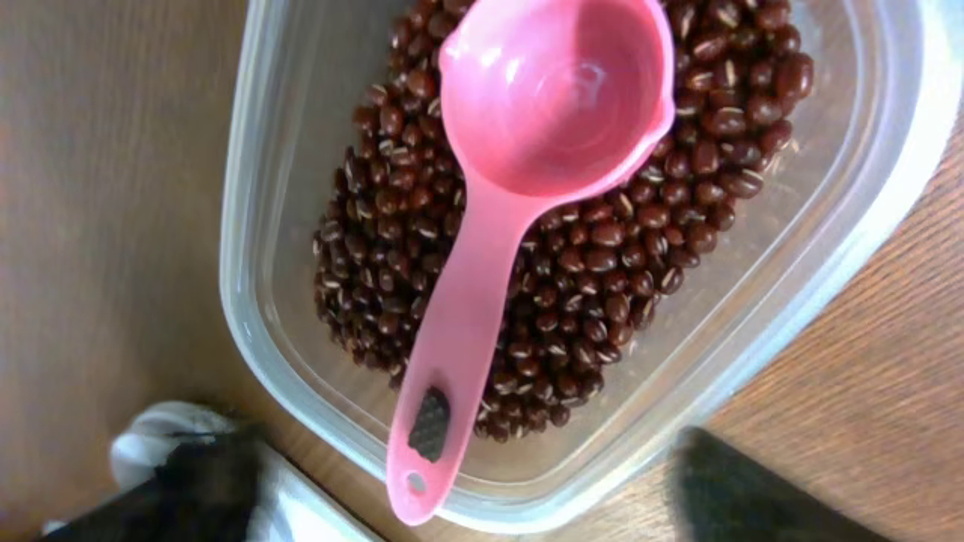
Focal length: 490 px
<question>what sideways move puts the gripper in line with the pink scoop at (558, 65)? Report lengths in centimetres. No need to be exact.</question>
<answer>2 cm right</answer>
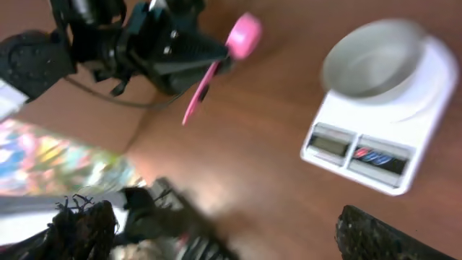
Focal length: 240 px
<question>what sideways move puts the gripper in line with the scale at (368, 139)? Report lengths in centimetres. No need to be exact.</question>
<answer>20 cm right</answer>
